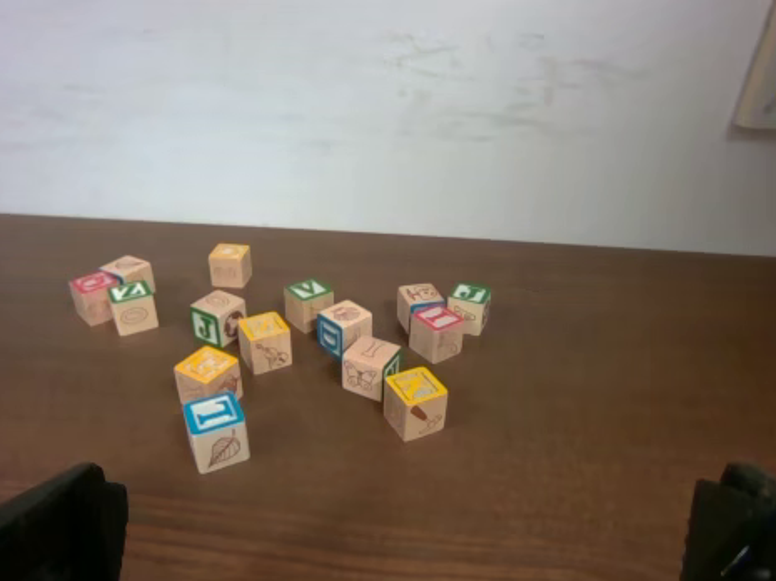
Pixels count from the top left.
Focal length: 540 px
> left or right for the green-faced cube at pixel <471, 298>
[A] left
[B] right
[B]
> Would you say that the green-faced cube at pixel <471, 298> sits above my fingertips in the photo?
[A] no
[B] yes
[B]
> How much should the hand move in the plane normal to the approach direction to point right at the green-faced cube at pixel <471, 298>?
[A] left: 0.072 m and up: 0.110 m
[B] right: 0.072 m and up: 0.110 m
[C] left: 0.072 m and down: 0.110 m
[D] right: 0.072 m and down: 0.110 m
[D]
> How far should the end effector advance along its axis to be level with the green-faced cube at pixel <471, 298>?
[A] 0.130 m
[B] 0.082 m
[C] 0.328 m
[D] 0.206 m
[C]
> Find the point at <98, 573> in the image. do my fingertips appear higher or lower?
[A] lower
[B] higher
[B]
